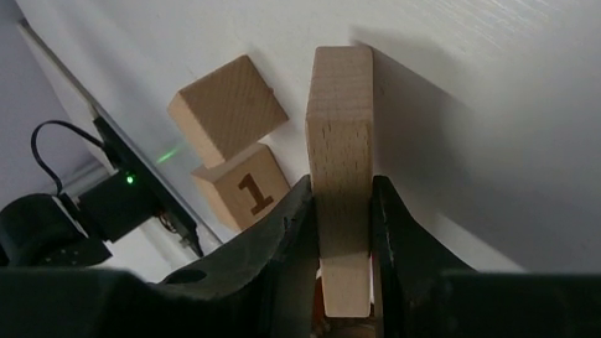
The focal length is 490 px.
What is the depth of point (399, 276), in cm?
7.3
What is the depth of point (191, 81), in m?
0.245
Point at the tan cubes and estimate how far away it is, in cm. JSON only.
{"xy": [228, 109], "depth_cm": 17.4}
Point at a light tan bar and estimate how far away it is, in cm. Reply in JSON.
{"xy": [340, 109], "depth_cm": 11.0}
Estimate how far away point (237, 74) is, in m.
0.177
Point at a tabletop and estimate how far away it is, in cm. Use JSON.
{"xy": [553, 16], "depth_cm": 8.2}
